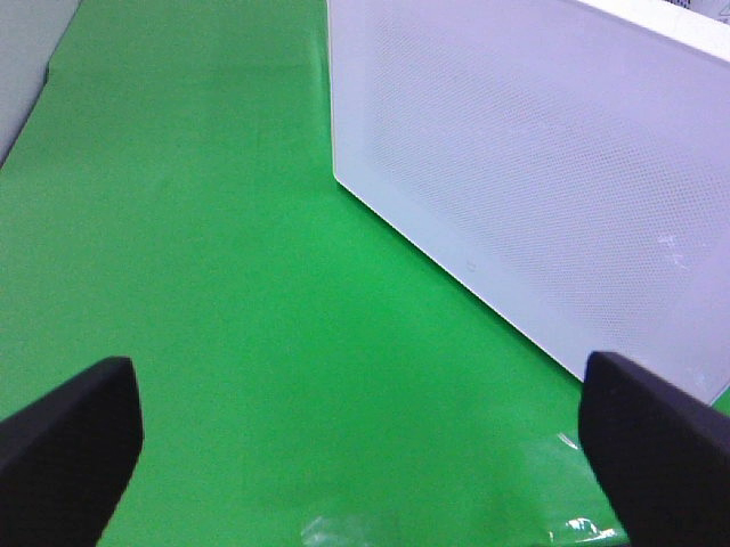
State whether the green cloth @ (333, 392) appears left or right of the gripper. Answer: Left
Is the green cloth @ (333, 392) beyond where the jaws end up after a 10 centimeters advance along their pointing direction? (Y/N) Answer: Y
